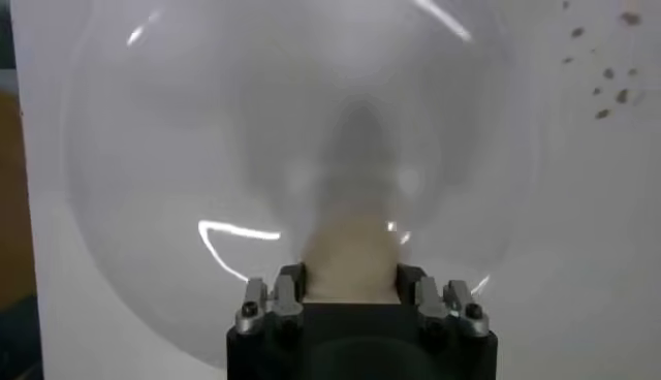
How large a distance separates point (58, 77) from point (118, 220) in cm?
11.1

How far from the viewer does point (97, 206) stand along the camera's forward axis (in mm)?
242

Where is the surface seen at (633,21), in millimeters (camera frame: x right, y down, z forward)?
(223, -127, 251)

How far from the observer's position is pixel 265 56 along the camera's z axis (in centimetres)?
24.2

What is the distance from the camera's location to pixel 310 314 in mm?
159

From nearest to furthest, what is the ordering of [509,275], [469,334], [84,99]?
[469,334]
[84,99]
[509,275]

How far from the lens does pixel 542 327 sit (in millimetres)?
280

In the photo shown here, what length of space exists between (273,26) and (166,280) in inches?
7.99

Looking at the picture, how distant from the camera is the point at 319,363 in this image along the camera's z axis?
12.5cm

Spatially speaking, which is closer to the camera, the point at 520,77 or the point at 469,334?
the point at 469,334

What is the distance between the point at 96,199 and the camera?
24.2cm

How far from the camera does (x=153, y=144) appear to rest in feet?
0.803

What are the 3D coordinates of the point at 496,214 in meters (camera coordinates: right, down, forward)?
(0.127, 0.018, 0.264)

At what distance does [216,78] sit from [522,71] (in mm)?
226

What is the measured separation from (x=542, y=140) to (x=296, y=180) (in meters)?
0.192

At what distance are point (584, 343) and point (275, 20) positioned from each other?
358 millimetres

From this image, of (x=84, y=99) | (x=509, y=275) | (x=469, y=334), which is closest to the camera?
(x=469, y=334)

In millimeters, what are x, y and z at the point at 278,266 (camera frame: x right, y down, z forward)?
(-43, 59, 263)

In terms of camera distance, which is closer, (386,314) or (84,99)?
(386,314)

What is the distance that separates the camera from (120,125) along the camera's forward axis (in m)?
0.237

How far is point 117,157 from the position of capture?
0.241 m

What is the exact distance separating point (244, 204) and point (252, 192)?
11 millimetres

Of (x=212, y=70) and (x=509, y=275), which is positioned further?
(x=509, y=275)
